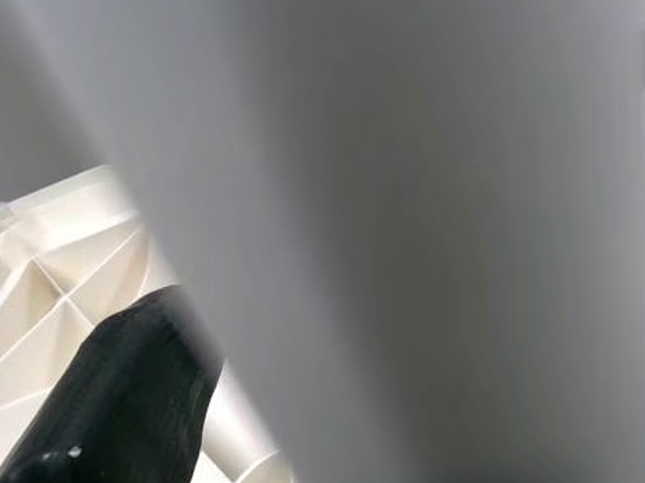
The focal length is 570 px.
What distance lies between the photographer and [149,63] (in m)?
0.07

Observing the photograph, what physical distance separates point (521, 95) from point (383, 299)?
0.04 metres

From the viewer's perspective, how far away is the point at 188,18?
2.46 inches

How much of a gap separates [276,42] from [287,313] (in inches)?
1.59

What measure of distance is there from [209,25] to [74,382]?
0.05 meters

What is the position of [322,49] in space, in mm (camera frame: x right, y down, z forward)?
(0, -25, 72)

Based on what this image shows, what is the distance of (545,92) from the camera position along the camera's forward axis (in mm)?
81

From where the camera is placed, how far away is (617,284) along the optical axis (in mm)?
71

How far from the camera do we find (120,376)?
0.07m

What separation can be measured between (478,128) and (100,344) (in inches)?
2.46

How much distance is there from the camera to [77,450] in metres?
0.06

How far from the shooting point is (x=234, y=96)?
0.07m

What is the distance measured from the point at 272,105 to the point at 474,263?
3.7 centimetres

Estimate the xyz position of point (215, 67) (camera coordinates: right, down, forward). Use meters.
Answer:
(-0.013, -0.021, 0.067)

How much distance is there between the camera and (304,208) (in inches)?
3.11

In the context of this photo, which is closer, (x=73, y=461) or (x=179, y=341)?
(x=73, y=461)

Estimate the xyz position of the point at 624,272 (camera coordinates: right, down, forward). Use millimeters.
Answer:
(37, 4, 69)

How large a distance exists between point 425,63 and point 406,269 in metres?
0.03

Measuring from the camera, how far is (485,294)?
8.4cm

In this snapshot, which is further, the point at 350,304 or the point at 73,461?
the point at 350,304
